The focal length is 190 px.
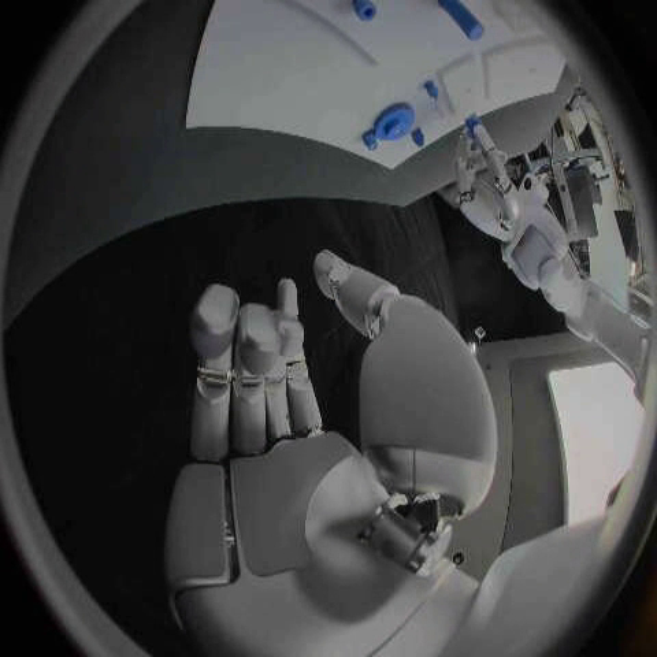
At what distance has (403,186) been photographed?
0.491 metres

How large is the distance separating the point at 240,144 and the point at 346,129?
0.456 feet

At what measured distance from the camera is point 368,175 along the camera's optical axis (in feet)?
1.184

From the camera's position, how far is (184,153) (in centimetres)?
12.3

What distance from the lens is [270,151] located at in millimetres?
188

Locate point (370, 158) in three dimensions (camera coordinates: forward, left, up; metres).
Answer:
(0.280, -0.087, 0.252)

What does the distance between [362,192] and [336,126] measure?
29.0 cm

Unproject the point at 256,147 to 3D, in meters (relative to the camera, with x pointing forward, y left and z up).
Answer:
(0.171, 0.079, 0.173)

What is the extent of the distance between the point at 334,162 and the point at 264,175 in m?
0.123

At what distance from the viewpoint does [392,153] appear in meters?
0.281

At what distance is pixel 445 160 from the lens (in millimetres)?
352

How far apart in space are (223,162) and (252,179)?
0.065 m

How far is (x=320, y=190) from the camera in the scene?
356 millimetres

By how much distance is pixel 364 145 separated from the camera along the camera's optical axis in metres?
0.240

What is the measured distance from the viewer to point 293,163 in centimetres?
23.3

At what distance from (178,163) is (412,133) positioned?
338mm

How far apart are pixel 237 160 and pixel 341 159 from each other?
17.8cm

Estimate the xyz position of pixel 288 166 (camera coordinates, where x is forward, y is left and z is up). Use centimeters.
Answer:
(23.5, 5.3, 19.5)
